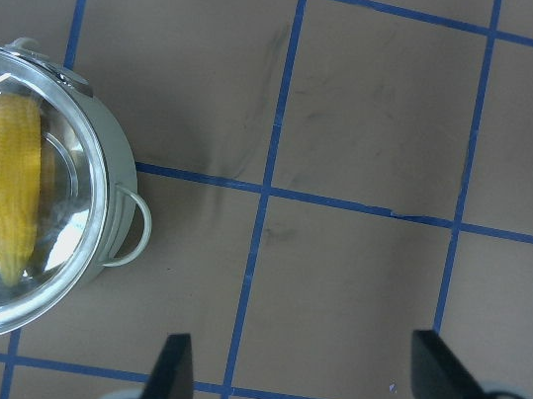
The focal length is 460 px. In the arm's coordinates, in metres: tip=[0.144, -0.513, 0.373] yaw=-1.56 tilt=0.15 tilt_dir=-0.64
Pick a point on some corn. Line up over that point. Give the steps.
Corn: at (9, 181)
Where the gripper would land: (247, 239)
Offset right in the image: about -0.222 m
Offset up in the image: about 0.067 m
Image right, in the arm's axes = (cos(yaw), sin(yaw)) = (cos(-1.56), sin(-1.56)) = (0.011, -1.000)
Image up, in the arm's axes = (-sin(yaw), cos(yaw)) = (1.000, 0.011)
Move = offset right * image right + offset up * image up = -0.222 * (0.011, -1.000) + 0.067 * (1.000, 0.011) = (0.065, 0.223) m
New position = tip + move = (0.144, -0.513) + (0.065, 0.223) = (0.209, -0.290) m
Distance to move = sqrt(0.065^2 + 0.223^2) = 0.232 m
Lined up already (within 0.02 m)? 0.232 >= 0.02, so no
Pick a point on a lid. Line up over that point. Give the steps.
Lid: at (65, 231)
Where the gripper would land: (247, 239)
Offset right in the image: about -0.188 m
Offset up in the image: about 0.017 m
Image right, in the arm's axes = (cos(yaw), sin(yaw)) = (cos(-1.56), sin(-1.56)) = (0.011, -1.000)
Image up, in the arm's axes = (-sin(yaw), cos(yaw)) = (1.000, 0.011)
Move = offset right * image right + offset up * image up = -0.188 * (0.011, -1.000) + 0.017 * (1.000, 0.011) = (0.015, 0.188) m
New position = tip + move = (0.144, -0.513) + (0.015, 0.188) = (0.159, -0.325) m
Distance to move = sqrt(0.015^2 + 0.188^2) = 0.189 m
Lined up already (within 0.02 m)? 0.189 >= 0.02, so no
